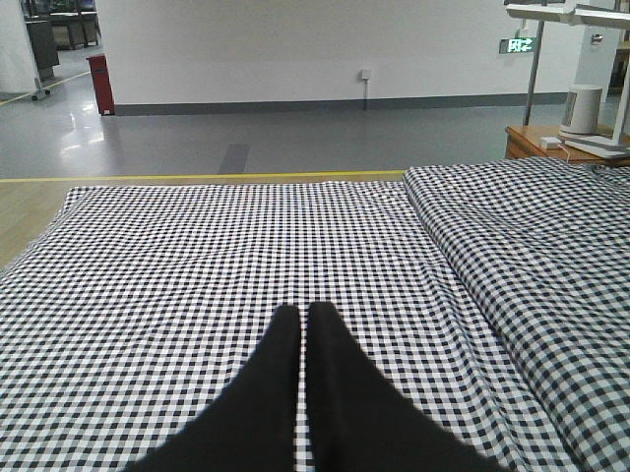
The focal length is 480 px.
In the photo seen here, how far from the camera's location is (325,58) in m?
4.252

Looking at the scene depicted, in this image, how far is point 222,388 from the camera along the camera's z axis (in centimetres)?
72.0

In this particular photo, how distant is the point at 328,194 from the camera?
141.5cm

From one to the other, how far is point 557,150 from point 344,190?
32.44 inches

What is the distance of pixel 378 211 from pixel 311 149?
2.213 m

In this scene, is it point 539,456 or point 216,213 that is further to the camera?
point 216,213

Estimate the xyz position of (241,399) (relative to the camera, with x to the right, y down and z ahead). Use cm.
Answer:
(-0.9, 2.9, 7.7)

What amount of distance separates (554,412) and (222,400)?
2.274ft

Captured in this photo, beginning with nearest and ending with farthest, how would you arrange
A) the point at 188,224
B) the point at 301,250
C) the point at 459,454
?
the point at 459,454, the point at 301,250, the point at 188,224

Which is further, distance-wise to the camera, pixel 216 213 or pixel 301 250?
pixel 216 213

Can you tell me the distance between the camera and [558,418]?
630mm

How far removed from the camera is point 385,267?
102.8cm

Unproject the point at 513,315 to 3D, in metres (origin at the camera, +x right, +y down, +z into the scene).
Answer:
(0.335, 0.158, 0.778)

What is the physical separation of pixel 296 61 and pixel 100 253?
3.481m

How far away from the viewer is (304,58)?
4.252m

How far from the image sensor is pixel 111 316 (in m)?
0.889

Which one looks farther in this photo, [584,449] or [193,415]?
[193,415]

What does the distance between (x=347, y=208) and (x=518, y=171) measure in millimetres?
463

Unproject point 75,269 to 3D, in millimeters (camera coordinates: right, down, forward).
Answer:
(-483, 116, 1050)

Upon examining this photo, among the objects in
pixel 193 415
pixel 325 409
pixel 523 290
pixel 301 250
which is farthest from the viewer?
pixel 301 250

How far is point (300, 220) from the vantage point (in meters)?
1.254

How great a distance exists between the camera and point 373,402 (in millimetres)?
76

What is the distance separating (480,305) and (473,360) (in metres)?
0.161
